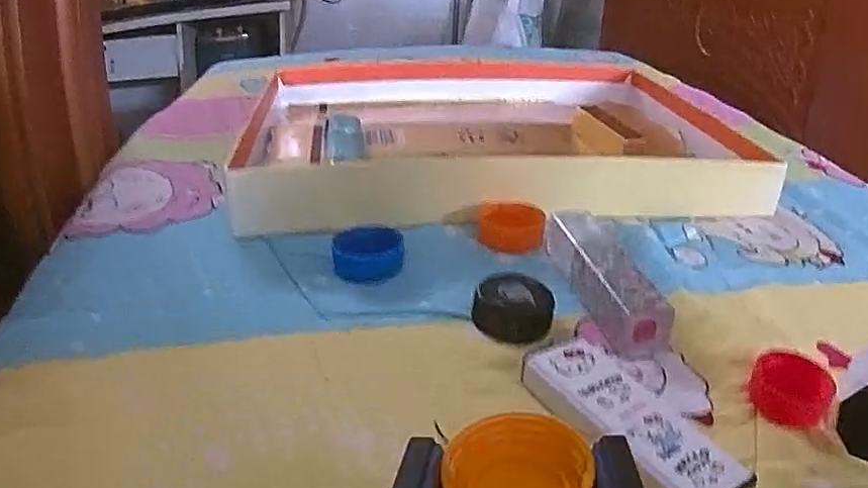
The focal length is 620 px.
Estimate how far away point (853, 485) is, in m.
0.166
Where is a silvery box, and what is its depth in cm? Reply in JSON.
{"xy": [608, 286], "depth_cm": 22.8}
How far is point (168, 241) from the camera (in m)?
0.259
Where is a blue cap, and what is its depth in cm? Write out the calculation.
Position in the image: (368, 254)
Edge pixels: (331, 256), (404, 256)
Apparent span = 404 - 331 = 73 px
True span ≈ 3.0 cm
Depth = focal length · true span / apparent span = 620 · 3.0 / 73 = 25.5 cm
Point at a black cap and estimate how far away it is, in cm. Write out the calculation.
Position in the image: (514, 306)
Edge pixels: (472, 301), (552, 317)
Apparent span = √((552 - 472)² + (317 - 301)²) = 82 px
True span ≈ 2.9 cm
Depth = focal length · true span / apparent span = 620 · 2.9 / 82 = 21.9 cm
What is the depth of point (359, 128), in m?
0.362
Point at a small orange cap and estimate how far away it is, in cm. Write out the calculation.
Position in the image: (512, 225)
Edge pixels: (477, 224), (544, 230)
Apparent span = √((544 - 477)² + (230 - 224)²) = 67 px
True span ≈ 3.0 cm
Depth = focal length · true span / apparent span = 620 · 3.0 / 67 = 27.8 cm
